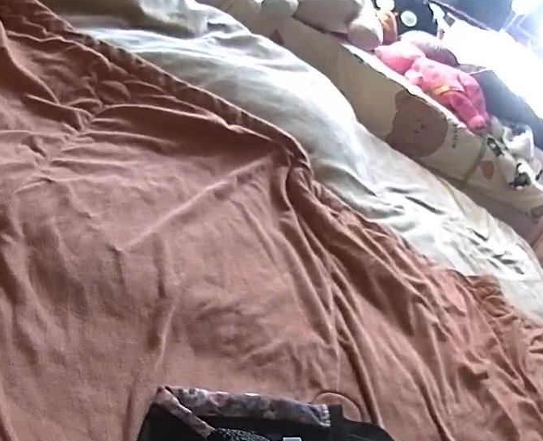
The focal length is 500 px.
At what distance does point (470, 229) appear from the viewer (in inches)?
48.34

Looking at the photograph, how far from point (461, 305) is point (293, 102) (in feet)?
1.52

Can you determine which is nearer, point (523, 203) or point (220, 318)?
point (220, 318)

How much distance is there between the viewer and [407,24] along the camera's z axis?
1.91 meters

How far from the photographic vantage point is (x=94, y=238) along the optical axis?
46.6 cm

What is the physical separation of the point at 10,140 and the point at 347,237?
47.0cm

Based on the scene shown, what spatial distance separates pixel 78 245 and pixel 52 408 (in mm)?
172

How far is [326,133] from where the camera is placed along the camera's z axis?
913mm

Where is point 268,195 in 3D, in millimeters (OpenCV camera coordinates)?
(-4, -36, 724)

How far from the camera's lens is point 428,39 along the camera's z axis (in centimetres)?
174.5

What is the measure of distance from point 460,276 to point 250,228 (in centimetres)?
47.9

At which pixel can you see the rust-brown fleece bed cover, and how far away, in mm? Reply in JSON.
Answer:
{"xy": [12, 262], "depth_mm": 397}

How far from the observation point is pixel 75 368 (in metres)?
0.36

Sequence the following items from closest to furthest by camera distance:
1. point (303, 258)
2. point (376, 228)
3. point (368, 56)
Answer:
point (303, 258), point (376, 228), point (368, 56)

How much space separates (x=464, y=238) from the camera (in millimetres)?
1132

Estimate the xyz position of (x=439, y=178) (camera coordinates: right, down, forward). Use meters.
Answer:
(0.509, -0.143, 1.462)

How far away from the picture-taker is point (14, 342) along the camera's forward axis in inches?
13.69

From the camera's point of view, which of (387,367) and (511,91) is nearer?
(387,367)
